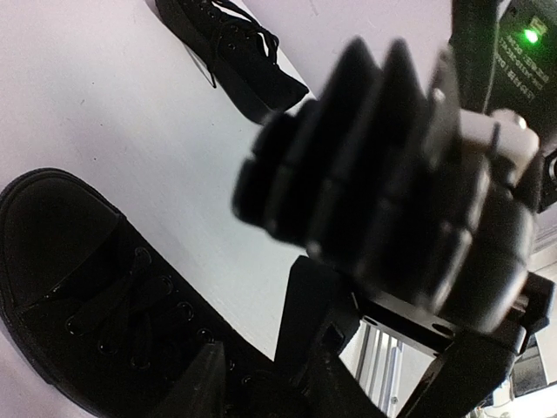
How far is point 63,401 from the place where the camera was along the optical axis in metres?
0.100

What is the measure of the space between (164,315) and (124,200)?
3.68 inches

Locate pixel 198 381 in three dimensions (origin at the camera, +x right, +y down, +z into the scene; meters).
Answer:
(-0.019, 0.047, 0.067)

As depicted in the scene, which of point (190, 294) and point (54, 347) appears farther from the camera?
point (190, 294)

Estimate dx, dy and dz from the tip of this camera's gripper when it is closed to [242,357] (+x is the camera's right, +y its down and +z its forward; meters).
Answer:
(-0.015, 0.028, 0.046)

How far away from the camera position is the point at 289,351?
0.096 m

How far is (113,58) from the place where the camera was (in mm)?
215

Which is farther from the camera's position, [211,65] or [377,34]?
[377,34]

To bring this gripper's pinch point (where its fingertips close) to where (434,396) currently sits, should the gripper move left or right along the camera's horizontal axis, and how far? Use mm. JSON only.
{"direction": "right", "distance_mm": 49}

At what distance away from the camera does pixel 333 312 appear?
0.102 meters

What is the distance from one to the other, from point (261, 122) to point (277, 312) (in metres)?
0.218

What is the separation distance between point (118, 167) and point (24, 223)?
0.097 meters

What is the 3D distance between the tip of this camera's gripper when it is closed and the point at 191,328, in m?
0.052

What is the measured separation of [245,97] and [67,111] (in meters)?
0.204

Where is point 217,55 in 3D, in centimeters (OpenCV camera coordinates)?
(-6.1, -16.7, 30.3)

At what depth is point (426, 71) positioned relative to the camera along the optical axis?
50.6 cm

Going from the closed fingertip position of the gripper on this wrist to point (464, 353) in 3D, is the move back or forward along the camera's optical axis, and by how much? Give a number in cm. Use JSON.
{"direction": "back", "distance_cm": 2.6}

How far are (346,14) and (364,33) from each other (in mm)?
54

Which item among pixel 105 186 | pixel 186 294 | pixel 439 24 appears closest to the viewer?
pixel 186 294

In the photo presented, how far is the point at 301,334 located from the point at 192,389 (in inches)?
1.78

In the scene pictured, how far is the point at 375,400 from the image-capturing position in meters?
0.282

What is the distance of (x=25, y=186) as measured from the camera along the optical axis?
3.91 inches

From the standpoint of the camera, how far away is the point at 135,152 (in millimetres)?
202

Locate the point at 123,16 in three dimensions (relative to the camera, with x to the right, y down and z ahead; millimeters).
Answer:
(-157, -198, 243)

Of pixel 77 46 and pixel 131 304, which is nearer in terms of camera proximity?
pixel 131 304

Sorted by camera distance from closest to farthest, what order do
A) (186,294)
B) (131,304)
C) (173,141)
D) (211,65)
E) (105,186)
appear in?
(131,304), (186,294), (105,186), (173,141), (211,65)

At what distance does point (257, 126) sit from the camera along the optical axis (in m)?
0.349
